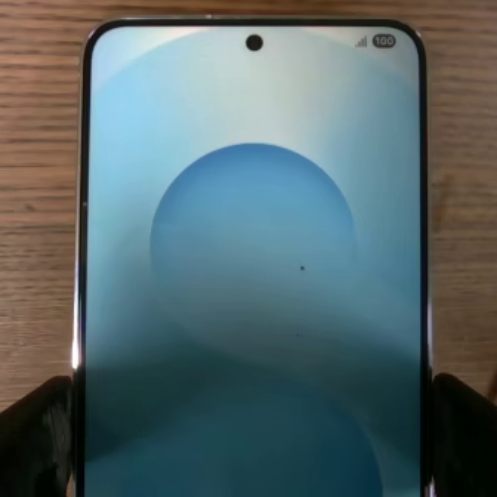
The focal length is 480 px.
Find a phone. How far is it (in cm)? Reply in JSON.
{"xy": [253, 376], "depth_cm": 9.0}
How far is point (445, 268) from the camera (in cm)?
14.4
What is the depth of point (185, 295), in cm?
8.8
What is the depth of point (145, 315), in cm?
8.8
